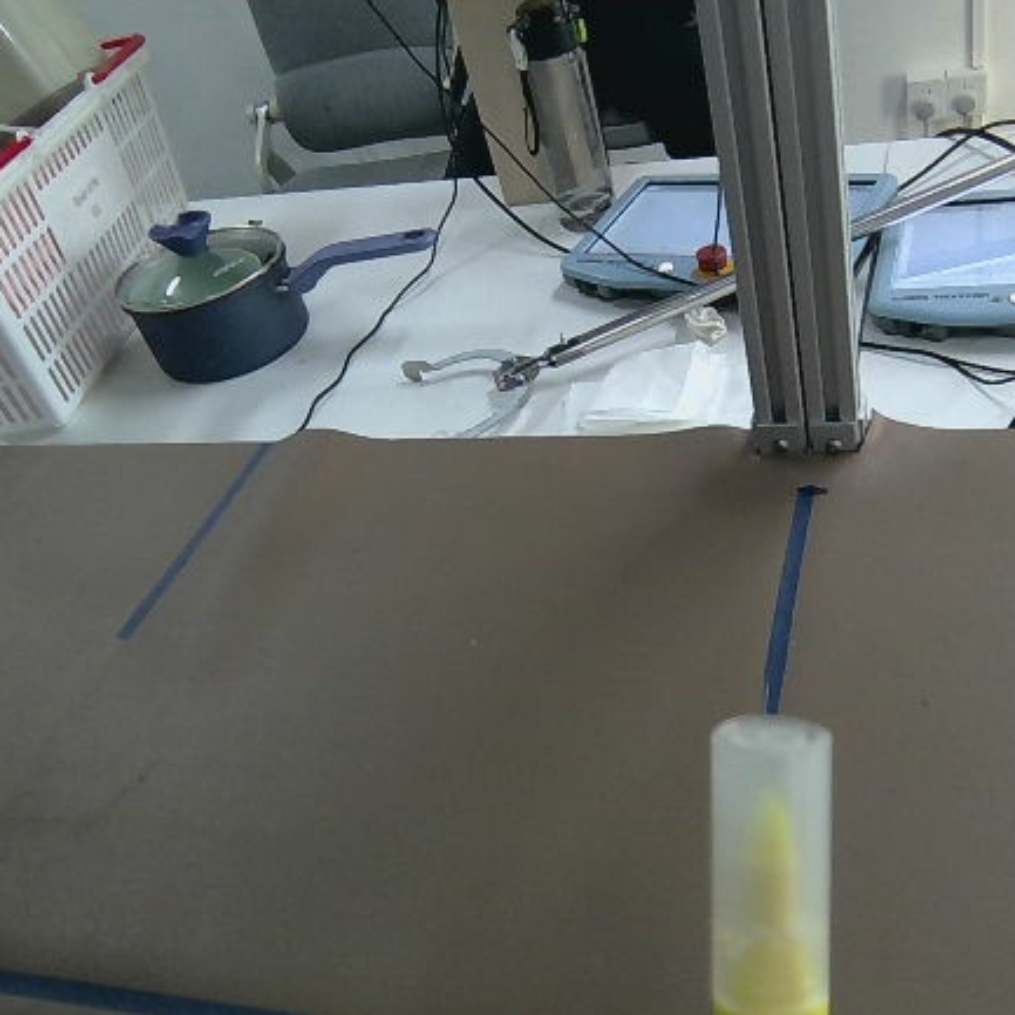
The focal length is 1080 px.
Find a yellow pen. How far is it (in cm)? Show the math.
Location: (772, 760)
Edges: (713, 908), (828, 908)
Size in the image = 828 - 713 = 115 px
Actual size ≈ 1.5 cm
Depth = focal length × actual size / size in the image = 1080 × 1.5 / 115 = 14.1 cm
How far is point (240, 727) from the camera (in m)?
0.580
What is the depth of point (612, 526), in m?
0.653
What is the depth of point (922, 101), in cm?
238.5
